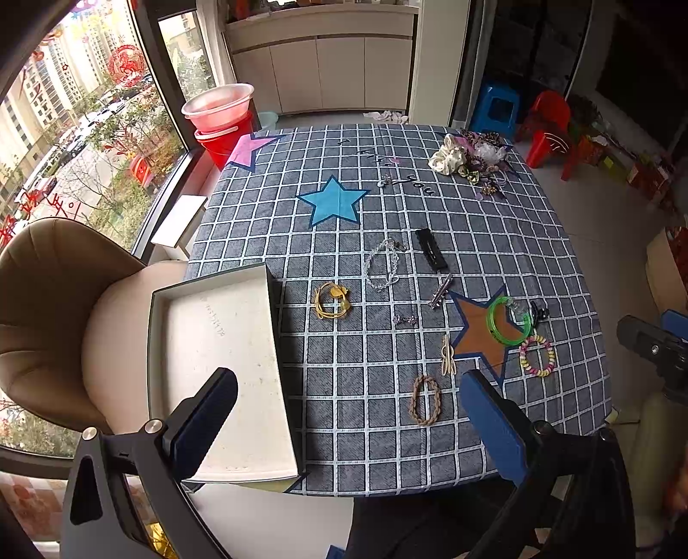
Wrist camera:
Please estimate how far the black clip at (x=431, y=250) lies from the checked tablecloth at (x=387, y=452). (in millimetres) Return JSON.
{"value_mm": 303}
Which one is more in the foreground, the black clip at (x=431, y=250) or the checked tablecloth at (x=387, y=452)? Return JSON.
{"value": "checked tablecloth"}
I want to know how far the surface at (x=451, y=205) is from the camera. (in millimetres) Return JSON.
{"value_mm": 453}
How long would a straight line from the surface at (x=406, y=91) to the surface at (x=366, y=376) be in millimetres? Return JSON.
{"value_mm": 1825}
